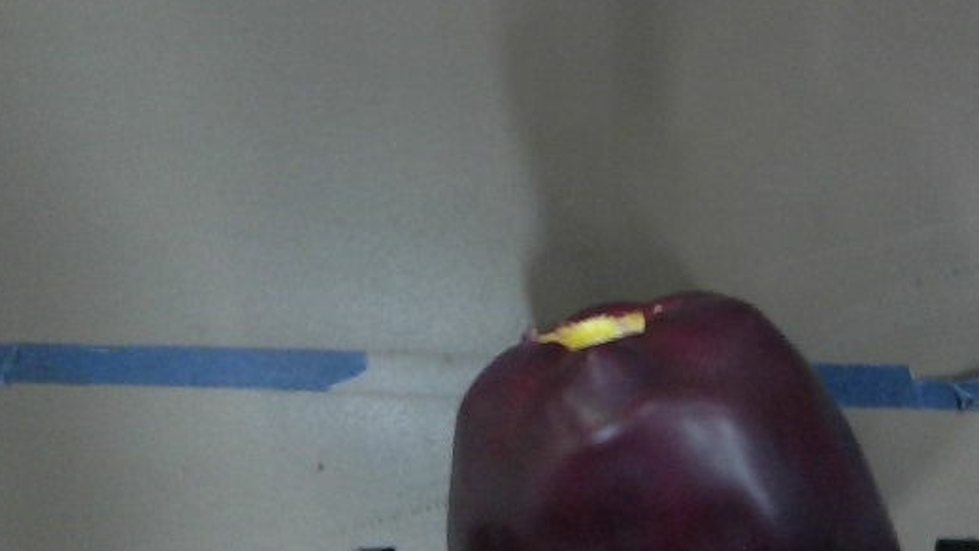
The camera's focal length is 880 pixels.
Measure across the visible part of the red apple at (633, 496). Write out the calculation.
Physical size ≈ 6.9 cm
Opposite edges: (451, 496), (878, 496)
Size in pixels = 878 - 451 = 427 px
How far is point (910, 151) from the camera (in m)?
0.156
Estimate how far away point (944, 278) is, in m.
0.164
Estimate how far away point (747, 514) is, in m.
0.118
